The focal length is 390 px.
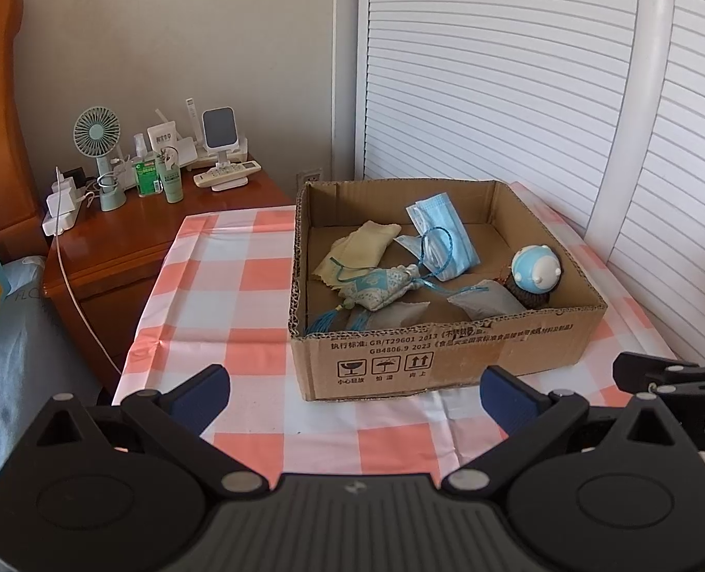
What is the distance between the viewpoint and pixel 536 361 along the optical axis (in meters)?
0.294

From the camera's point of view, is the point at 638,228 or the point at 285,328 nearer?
the point at 285,328

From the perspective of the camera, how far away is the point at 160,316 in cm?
35.9

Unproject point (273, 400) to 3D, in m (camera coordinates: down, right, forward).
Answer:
(0.093, -0.064, 0.298)

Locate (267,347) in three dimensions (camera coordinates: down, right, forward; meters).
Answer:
(0.056, -0.077, 0.341)

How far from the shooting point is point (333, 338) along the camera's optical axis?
0.806 feet

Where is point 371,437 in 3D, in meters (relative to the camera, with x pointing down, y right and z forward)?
(0.114, 0.014, 0.274)

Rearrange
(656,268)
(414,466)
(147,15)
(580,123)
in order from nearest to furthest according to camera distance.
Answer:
(414,466) < (656,268) < (580,123) < (147,15)

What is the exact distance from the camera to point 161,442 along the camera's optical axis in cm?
7.0

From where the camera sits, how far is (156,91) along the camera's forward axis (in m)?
0.749

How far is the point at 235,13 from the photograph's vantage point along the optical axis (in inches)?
28.56

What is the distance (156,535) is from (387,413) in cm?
26.2

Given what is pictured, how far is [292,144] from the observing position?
1028mm

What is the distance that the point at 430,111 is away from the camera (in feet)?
2.515

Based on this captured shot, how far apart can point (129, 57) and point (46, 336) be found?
2.082ft

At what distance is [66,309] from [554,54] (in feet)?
2.913

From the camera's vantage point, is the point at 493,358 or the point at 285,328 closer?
the point at 493,358

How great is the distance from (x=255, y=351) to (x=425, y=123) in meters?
0.672

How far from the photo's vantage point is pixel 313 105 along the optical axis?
3.225 ft

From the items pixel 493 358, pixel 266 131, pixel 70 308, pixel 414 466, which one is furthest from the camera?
pixel 266 131

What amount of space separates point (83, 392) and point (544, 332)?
0.725 metres

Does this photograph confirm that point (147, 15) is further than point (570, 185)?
Yes

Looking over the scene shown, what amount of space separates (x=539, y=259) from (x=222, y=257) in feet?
1.142
